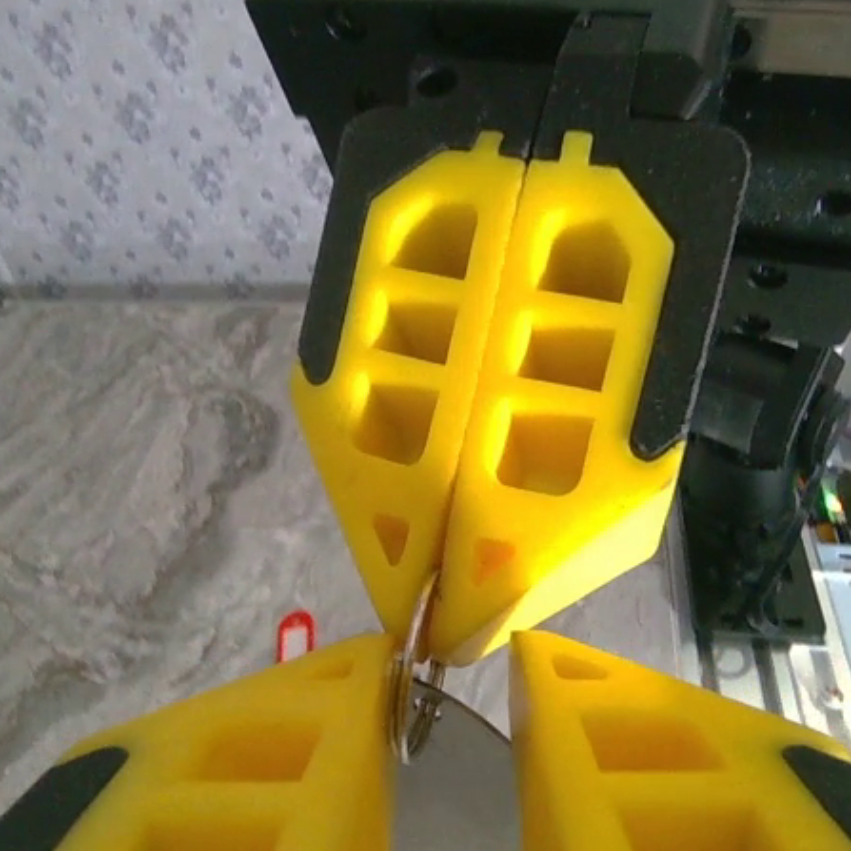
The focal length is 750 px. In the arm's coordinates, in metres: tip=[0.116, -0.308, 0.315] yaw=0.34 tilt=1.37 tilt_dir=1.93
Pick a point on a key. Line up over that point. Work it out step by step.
Key: at (408, 697)
Spot straight below the gripper: (451, 676)
Offset right in the picture ≈ -0.005 m
Offset up in the picture ≈ -0.005 m
Picture right, in the arm's axes = (cos(yaw), sin(yaw)) = (cos(0.34), sin(0.34)) = (0.943, 0.333)
Picture up, in the arm's axes = (-sin(yaw), cos(yaw)) = (-0.333, 0.943)
Move = offset right × picture right + offset up × picture up = -0.005 × (0.943, 0.333) + (-0.005) × (-0.333, 0.943) = (-0.003, -0.006) m
New position = tip + move = (0.116, -0.308) + (-0.003, -0.006) = (0.113, -0.314) m
Length of the move = √((-0.003)² + (-0.006)²) = 0.007 m
Lined up already (within 0.02 m)? 0.007 < 0.02, so yes
